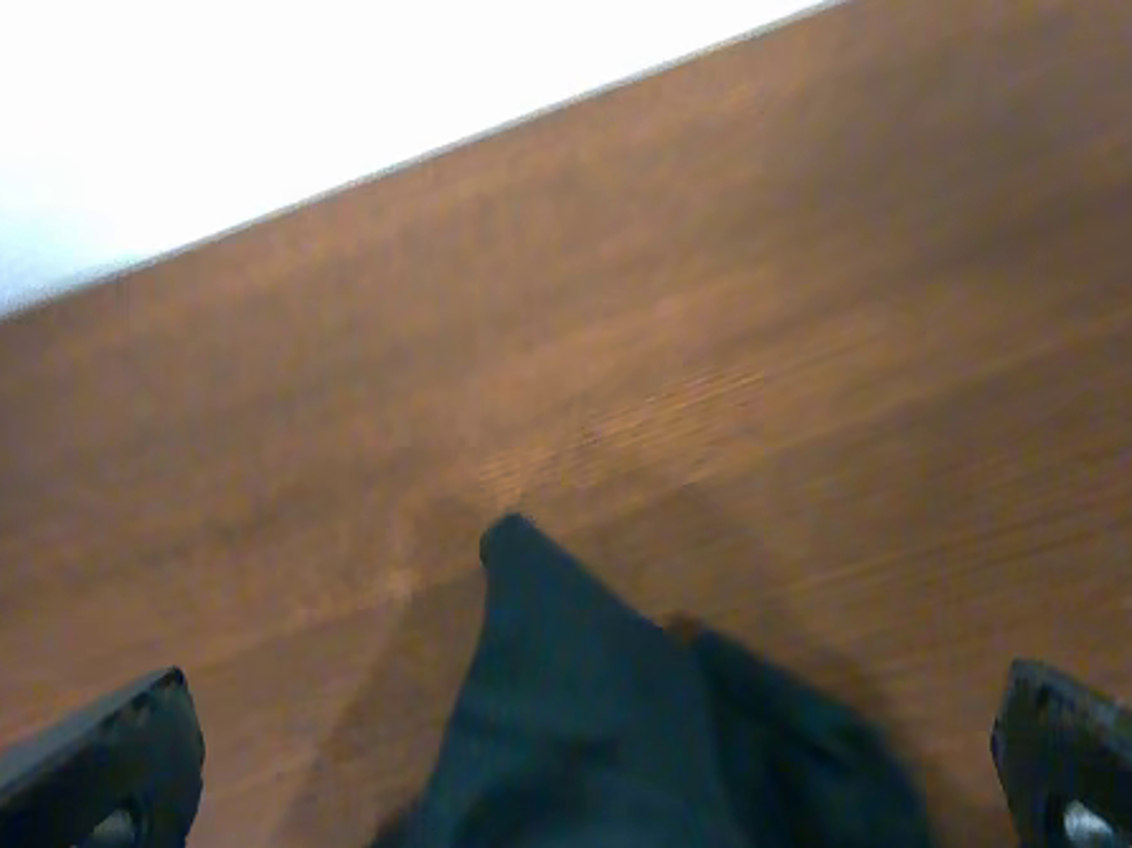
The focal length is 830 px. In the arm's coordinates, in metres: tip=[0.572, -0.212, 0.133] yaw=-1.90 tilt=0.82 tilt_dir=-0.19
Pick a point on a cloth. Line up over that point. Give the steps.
Cloth: at (643, 755)
Spot straight below the gripper: (671, 719)
Error right in the image: about -0.008 m
Error up in the image: about -0.008 m
Image right, in the arm's axes = (cos(yaw), sin(yaw)) = (cos(-1.90), sin(-1.90)) = (-0.323, -0.946)
Image up, in the arm's axes = (-sin(yaw), cos(yaw)) = (0.946, -0.323)
Move = error right * image right + error up * image up = -0.008 * (-0.323, -0.946) + (-0.008) * (0.946, -0.323) = (-0.005, 0.010) m
Target = tip + move = (0.572, -0.212) + (-0.005, 0.010) = (0.567, -0.202) m
Length of the move = sqrt((-0.005)^2 + 0.010^2) = 0.011 m
Lined up already (within 0.02 m)? 0.011 < 0.02, so yes
